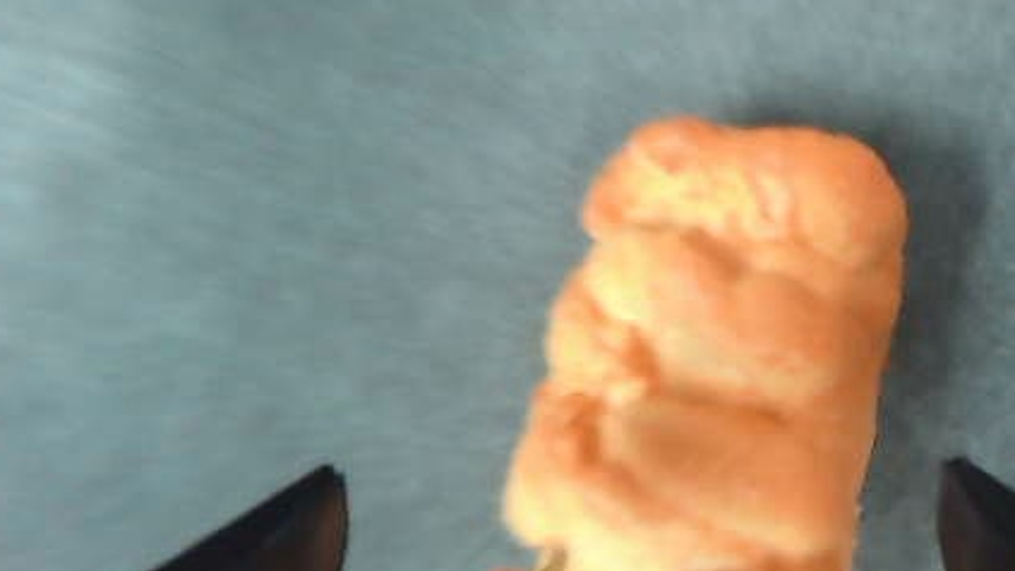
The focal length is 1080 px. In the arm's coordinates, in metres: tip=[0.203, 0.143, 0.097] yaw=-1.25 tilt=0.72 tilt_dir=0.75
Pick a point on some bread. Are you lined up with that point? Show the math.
Bread: at (694, 447)
Spot straight below the gripper: (722, 507)
Error right in the picture ≈ -0.005 m
Error up in the picture ≈ 0.009 m
Picture right, in the arm's axes = (cos(yaw), sin(yaw)) = (cos(-1.25), sin(-1.25)) = (0.315, -0.949)
Picture up, in the arm's axes = (-sin(yaw), cos(yaw)) = (0.949, 0.315)
Move = error right × picture right + error up × picture up = -0.005 × (0.315, -0.949) + 0.009 × (0.949, 0.315) = (0.007, 0.008) m
New position = tip + move = (0.203, 0.143) + (0.007, 0.008) = (0.210, 0.151) m
Length of the move = √(0.007² + 0.008²) = 0.011 m
Lined up (within 0.02 m)? 0.011 < 0.02, so yes
